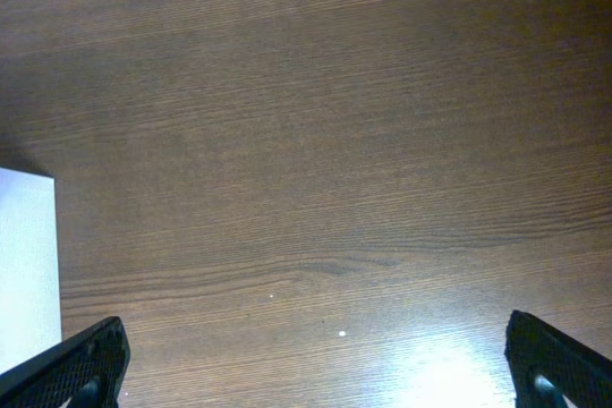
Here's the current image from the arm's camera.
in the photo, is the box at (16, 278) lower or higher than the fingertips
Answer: higher
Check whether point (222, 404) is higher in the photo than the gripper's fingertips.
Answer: no
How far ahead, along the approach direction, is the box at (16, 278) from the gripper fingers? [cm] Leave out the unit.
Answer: 17.7
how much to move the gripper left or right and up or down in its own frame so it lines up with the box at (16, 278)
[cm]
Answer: 24.1 left; 11.2 down
